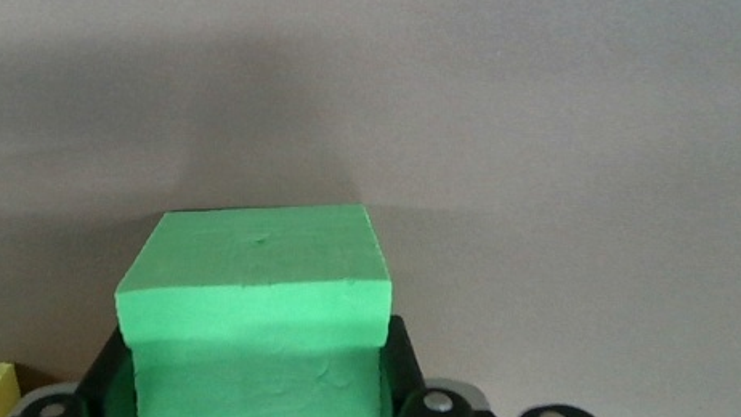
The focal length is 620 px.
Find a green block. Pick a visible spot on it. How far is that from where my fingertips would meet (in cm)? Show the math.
Where the fingertips would meet: pixel (261, 344), depth ≈ 16.4 cm
Green block: pixel (254, 311), depth ≈ 13.3 cm
Ahead = object depth − fingertip depth = 13.3 − 16.4 = -3.1 cm
Right of the fingertips ≈ 0.1 cm
Down from the fingertips ≈ -1.8 cm
Distance = √(ahead² + right² + down²) = √((-3.1)² + 0.1² + (-1.8)²) = 3.6 cm
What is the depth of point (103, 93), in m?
0.18
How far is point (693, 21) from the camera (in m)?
0.17
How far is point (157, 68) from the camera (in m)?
0.18
